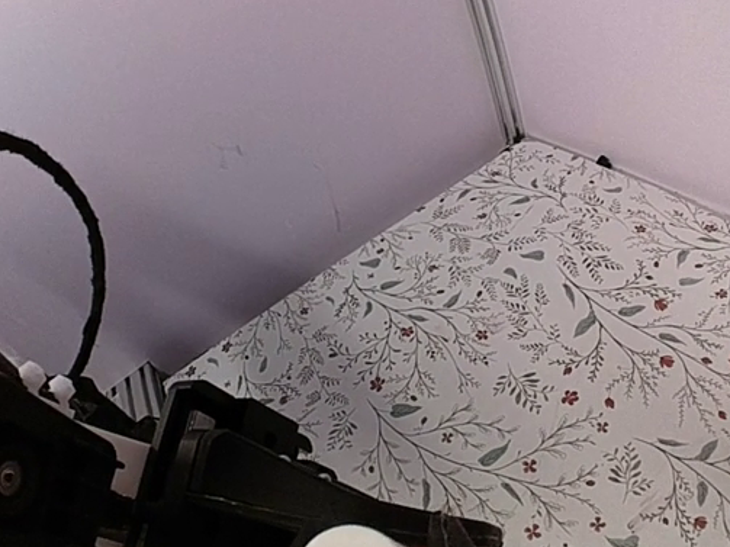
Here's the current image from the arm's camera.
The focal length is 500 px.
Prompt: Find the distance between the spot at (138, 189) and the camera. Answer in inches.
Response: approximately 23.9in

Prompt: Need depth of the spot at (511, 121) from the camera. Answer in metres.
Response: approximately 0.829m

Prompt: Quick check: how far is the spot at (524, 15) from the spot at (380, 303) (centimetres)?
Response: approximately 47.9cm

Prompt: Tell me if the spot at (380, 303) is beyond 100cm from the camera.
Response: no

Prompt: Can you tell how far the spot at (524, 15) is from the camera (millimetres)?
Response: approximately 648mm

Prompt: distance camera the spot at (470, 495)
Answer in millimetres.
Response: approximately 400mm

